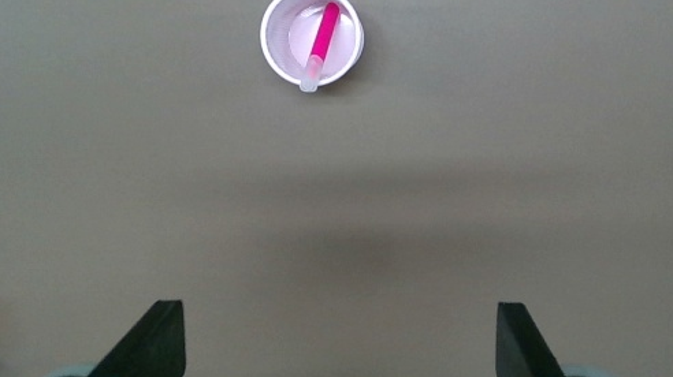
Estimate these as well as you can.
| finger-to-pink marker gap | 0.315 m |
